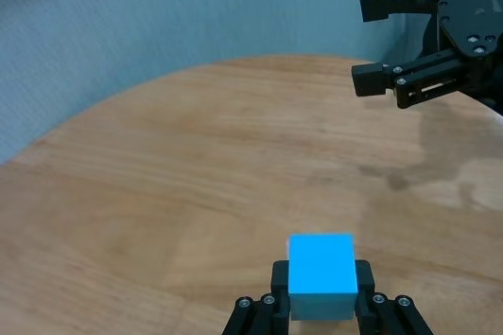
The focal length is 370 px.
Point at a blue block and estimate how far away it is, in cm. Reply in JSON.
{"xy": [322, 276], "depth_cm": 16.2}
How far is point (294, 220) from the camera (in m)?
0.304
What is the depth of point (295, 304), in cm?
16.3
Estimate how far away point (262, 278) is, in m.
0.275
